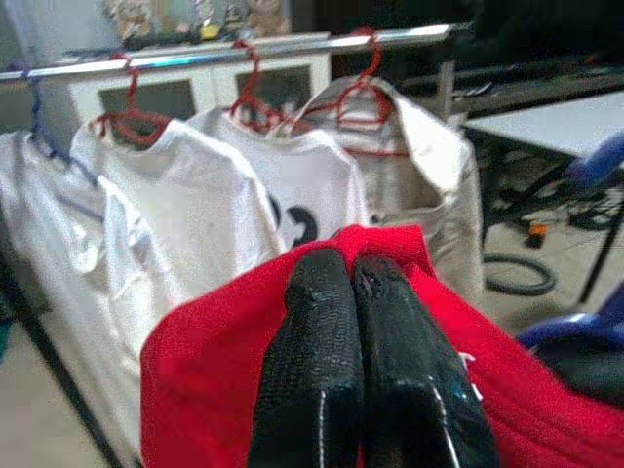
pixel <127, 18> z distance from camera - 1.22 metres
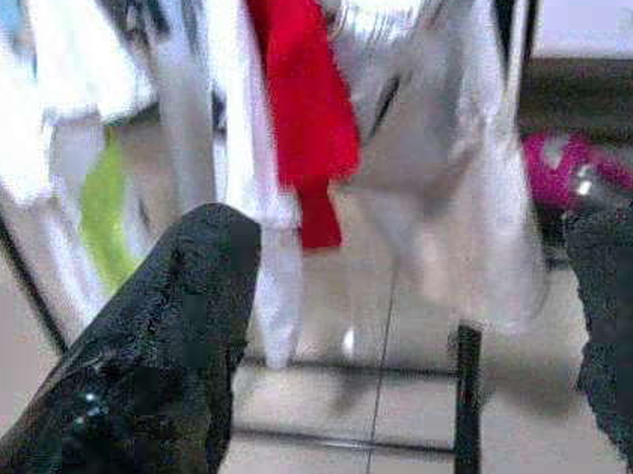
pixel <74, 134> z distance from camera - 0.59 metres
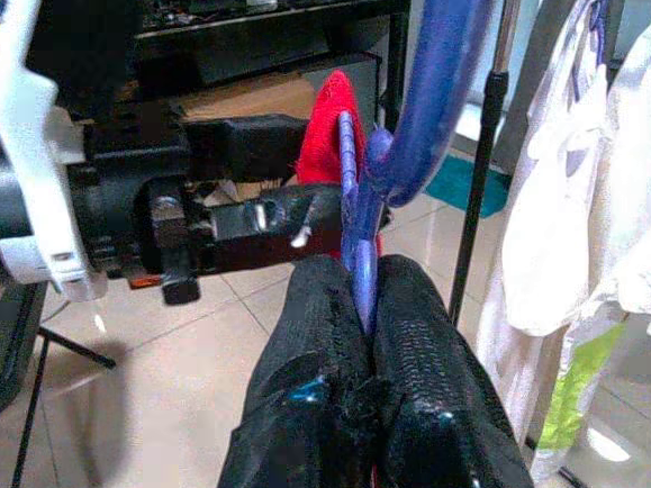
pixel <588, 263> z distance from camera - 0.47 metres
